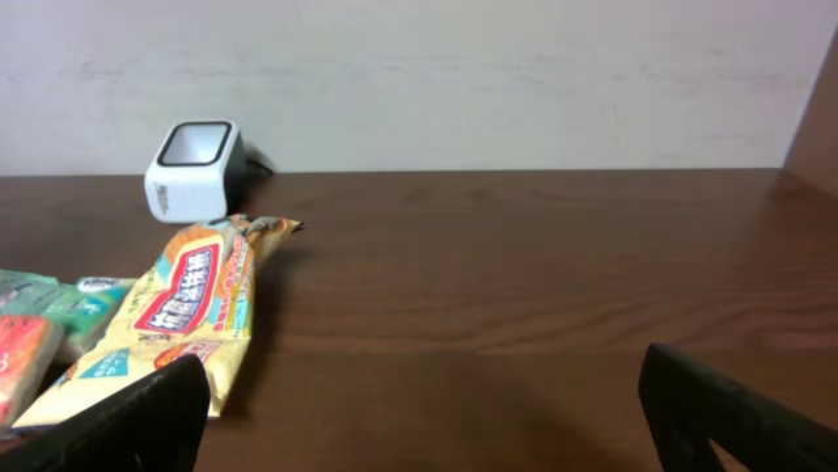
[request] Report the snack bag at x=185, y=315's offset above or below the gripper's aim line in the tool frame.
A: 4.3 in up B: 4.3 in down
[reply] B
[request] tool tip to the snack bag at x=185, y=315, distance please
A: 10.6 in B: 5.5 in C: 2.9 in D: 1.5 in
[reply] A
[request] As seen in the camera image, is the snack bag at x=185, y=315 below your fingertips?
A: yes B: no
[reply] B
